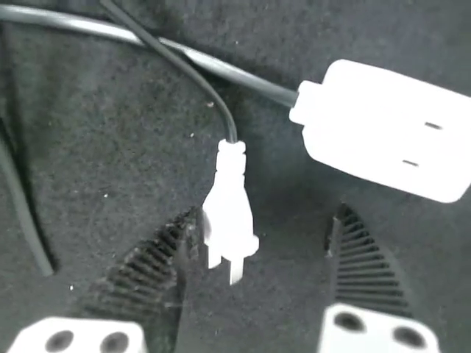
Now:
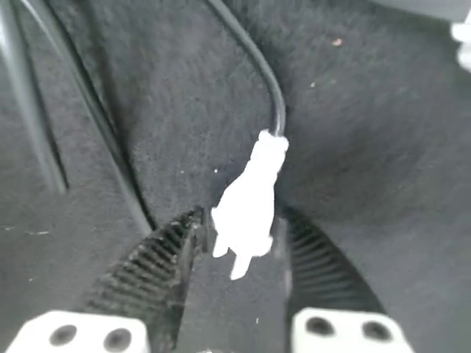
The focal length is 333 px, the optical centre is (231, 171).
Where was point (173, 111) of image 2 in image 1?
[69, 135]
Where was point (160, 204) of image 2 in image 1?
[50, 218]
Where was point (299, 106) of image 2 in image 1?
[182, 150]
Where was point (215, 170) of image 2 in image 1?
[106, 194]
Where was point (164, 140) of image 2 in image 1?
[59, 159]
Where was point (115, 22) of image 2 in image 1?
[25, 52]
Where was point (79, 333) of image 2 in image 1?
on the gripper
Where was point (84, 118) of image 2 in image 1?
out of view
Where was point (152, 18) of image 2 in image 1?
[57, 55]
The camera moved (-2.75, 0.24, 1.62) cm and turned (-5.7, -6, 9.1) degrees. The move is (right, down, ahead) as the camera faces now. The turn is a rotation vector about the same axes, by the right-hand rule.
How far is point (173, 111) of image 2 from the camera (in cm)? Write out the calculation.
Match in image 1: (69, 135)
Lens distortion: small
Corrected for the turn = (69, 135) rotated by (5.7, 6, -9.1) degrees = (102, 126)
Disparity in x = 102 − 173 = -71 px
Pixels from centre = 102 − 231 = -129 px
Depth = (focal length × move right − pixels from centre × move ahead) / disparity = (333 × (-2.75) − (-129) × 1.62) / (-71) = (-915.75 − (-208.98)) / (-71) = -706.77 / (-71) = 10.0 cm
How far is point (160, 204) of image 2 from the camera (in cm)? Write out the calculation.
Match in image 1: (50, 218)
Lens distortion: small
Corrected for the turn = (50, 218) rotated by (5.7, 6, -9.1) degrees = (101, 207)
Disparity in x = 101 − 160 = -59 px
Pixels from centre = 101 − 231 = -130 px
Depth = (focal length × move right − pixels from centre × move ahead) / disparity = (333 × (-2.75) − (-130) × 1.62) / (-59) = (-915.75 − (-210.6)) / (-59) = -705.15 / (-59) = 12.0 cm
